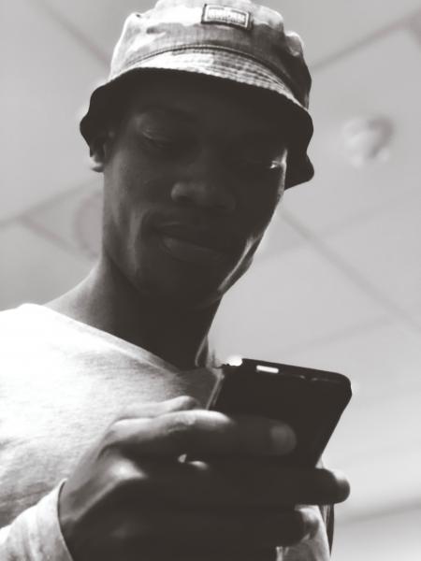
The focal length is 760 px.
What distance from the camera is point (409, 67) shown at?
6.22ft

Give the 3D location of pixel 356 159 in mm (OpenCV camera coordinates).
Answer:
(423, -350, 2201)

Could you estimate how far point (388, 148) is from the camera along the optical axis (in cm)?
215

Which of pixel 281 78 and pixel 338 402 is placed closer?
pixel 338 402

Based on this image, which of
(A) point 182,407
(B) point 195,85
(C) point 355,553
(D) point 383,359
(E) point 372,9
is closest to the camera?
(A) point 182,407

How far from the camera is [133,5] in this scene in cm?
172

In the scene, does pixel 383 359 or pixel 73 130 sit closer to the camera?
pixel 73 130

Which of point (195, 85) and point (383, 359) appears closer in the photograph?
point (195, 85)

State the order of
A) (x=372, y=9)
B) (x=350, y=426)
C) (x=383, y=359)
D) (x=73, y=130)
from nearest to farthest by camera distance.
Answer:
1. (x=372, y=9)
2. (x=73, y=130)
3. (x=383, y=359)
4. (x=350, y=426)

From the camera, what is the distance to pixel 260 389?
1.55 feet

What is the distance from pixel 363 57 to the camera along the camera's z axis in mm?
1854

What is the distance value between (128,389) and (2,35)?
1.41 m

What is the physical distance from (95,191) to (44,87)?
0.44 meters

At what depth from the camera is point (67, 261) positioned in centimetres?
278

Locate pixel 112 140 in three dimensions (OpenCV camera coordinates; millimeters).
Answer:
(-88, -126, 685)

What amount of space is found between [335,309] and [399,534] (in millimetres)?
3365

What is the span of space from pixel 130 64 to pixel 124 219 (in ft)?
0.44

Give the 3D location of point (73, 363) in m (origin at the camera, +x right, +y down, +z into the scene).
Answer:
(-0.11, 0.07, 0.64)

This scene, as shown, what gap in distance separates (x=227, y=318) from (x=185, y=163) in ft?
8.13

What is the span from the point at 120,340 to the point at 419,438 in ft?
13.7

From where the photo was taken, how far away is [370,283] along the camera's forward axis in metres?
2.83

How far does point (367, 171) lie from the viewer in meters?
2.24

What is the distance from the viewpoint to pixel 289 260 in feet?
8.90
